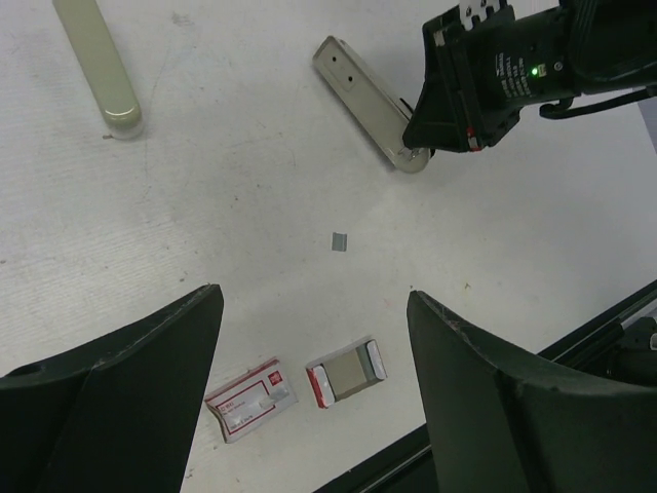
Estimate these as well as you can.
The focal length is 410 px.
[request] How far is the spot at 181,456 from me, looking through this camera? Answer in inches.
[reply] approximately 4 inches
[request] How far is the spot at 15,47 from me, looking through this camera? Answer in inches.
[reply] approximately 12 inches
[request] How far is the spot at 53,67 from me, looking through this camera? Answer in inches.
[reply] approximately 13 inches
[request] How far is the spot at 432,364 from me, looking through this camera? Answer in inches.
[reply] approximately 4 inches
[request] How far is the spot at 564,268 from me, looking through this camera? Answer in inches.
[reply] approximately 20 inches
